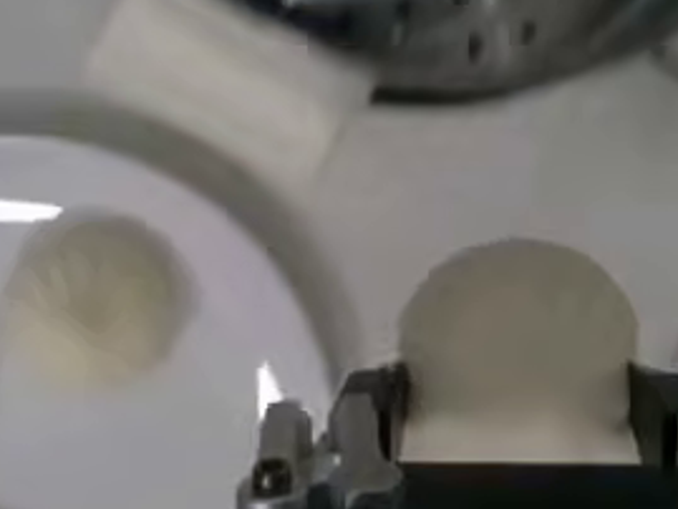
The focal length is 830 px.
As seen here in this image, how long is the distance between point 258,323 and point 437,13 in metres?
0.210

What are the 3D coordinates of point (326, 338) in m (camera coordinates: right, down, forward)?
(-0.005, 0.049, 0.502)

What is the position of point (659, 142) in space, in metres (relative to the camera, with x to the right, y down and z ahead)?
(0.215, -0.075, 0.527)

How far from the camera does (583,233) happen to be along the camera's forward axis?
523mm

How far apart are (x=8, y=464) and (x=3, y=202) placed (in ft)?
0.450

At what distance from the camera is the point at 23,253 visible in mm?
455

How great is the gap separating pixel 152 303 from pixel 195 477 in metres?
0.101

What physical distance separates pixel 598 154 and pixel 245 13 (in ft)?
0.896

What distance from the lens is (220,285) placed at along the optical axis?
471 millimetres

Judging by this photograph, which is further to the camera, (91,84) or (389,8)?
(91,84)

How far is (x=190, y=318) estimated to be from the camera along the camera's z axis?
474 mm

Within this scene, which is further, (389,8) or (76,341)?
(76,341)

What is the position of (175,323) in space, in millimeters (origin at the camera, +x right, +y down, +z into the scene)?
(-86, 37, 474)

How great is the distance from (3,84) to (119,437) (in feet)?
0.643

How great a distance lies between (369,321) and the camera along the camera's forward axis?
503 mm

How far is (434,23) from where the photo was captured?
0.353 metres

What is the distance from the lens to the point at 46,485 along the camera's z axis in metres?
0.476

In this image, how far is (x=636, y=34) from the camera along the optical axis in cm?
33.0

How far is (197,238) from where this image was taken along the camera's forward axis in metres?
0.470

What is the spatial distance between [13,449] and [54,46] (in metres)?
0.211
